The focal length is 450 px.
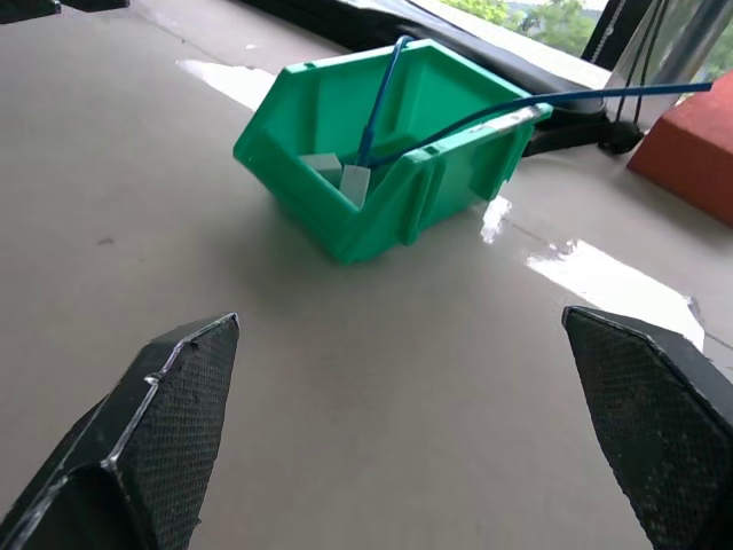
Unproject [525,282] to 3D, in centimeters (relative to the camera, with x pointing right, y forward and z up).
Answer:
(10.8, 29.8, -0.5)

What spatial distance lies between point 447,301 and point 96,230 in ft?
0.725

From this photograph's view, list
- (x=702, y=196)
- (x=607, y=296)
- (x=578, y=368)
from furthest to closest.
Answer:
(x=702, y=196), (x=607, y=296), (x=578, y=368)

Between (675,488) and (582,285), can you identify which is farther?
(582,285)

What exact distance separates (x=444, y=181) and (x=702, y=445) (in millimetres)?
244

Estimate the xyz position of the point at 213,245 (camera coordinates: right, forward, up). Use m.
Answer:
(-0.092, 0.281, 0.018)

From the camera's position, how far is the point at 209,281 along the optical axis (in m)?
0.262

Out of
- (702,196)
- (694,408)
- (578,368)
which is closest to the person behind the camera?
(694,408)

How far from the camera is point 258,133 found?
0.958ft

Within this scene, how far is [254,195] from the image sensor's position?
317mm

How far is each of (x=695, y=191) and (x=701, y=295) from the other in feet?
0.513

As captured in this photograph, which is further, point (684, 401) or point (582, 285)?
point (582, 285)

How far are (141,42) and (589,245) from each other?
1.550 ft

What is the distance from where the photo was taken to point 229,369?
0.097m

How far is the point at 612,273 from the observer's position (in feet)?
1.050

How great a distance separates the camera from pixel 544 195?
376 millimetres

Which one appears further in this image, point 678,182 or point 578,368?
point 678,182

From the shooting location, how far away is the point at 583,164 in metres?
0.437

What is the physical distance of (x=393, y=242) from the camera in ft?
0.972

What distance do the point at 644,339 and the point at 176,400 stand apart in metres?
0.077

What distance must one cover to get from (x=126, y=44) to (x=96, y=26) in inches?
2.06

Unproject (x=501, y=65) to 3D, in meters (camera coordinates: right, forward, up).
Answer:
(0.160, 0.511, 0.239)

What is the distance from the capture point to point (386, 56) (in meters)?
0.334
